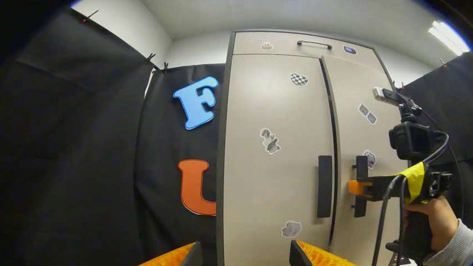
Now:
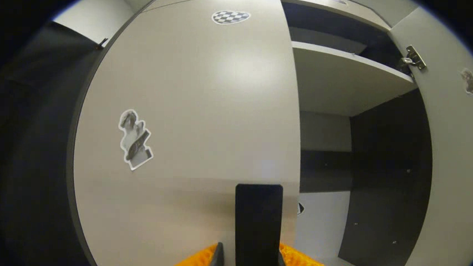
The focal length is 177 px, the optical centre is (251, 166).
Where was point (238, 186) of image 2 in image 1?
[319, 157]
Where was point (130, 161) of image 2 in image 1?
[269, 150]
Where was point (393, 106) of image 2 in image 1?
hidden
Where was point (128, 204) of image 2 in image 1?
[267, 169]
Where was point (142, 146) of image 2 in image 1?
[275, 145]
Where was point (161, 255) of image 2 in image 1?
[279, 193]
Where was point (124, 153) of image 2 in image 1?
[266, 147]
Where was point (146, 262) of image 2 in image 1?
[269, 200]
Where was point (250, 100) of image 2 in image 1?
[316, 129]
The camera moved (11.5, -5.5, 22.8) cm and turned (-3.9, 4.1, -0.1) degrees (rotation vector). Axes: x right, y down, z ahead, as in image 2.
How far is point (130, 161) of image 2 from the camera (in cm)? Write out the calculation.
Same point in image 1: (269, 150)
Lens distortion: too large to triangulate
Depth: about 12.7 cm
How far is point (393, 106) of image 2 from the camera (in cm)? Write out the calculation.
Same point in image 1: hidden, so can't triangulate
Depth: about 23.9 cm
